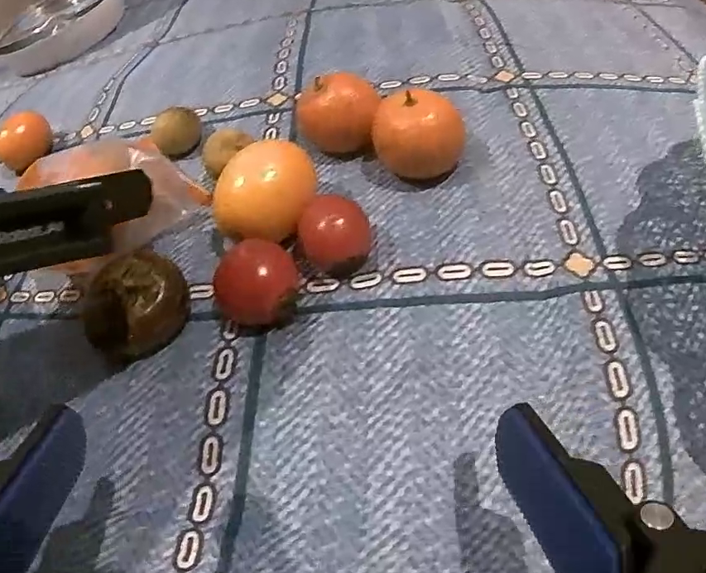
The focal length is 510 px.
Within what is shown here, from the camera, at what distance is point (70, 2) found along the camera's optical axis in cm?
40.6

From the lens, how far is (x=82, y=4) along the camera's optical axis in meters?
0.401

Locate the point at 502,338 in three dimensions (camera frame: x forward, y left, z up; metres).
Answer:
(0.160, -0.049, -0.017)

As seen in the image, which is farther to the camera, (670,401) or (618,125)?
(618,125)

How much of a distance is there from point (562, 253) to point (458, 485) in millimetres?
93

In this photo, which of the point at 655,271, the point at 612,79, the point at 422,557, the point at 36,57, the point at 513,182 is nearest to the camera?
the point at 422,557

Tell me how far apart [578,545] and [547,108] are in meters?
0.213

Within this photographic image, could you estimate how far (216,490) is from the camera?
0.461 ft

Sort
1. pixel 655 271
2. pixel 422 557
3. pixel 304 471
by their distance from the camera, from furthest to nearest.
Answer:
1. pixel 655 271
2. pixel 304 471
3. pixel 422 557

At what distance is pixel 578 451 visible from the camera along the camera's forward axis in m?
0.133

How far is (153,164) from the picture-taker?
197 mm

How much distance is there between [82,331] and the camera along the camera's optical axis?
185mm

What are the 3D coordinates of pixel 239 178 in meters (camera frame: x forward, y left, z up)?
(0.183, 0.042, 0.040)

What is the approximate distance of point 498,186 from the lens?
0.665 feet

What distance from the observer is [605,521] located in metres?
0.069

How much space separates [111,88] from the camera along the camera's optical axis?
309mm

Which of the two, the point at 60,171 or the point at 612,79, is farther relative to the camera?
the point at 612,79

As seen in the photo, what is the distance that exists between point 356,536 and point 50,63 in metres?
0.478

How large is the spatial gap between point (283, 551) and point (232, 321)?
8.5 cm

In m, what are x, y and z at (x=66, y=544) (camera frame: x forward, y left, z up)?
(0.128, 0.088, -0.084)

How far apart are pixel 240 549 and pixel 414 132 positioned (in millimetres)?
159

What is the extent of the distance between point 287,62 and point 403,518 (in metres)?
0.261

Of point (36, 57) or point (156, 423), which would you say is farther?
point (36, 57)
